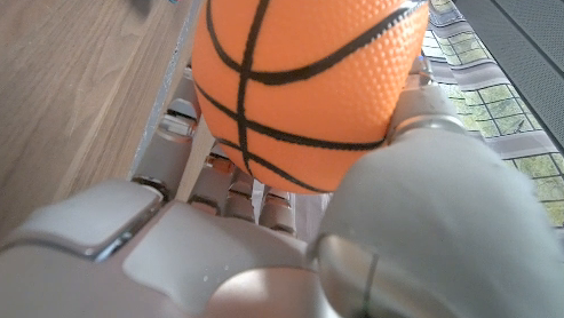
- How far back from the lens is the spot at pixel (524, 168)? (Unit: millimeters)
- 654 millimetres.
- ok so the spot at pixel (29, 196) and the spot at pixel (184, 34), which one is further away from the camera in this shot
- The spot at pixel (184, 34).
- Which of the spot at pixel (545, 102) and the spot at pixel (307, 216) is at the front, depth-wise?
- The spot at pixel (307, 216).
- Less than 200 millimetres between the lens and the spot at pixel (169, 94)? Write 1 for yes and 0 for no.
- 0
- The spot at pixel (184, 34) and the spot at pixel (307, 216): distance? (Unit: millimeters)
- 407 millimetres.
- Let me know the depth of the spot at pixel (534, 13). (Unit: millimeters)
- 1450 millimetres.
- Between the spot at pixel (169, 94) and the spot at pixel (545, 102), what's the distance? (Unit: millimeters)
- 1711 millimetres.
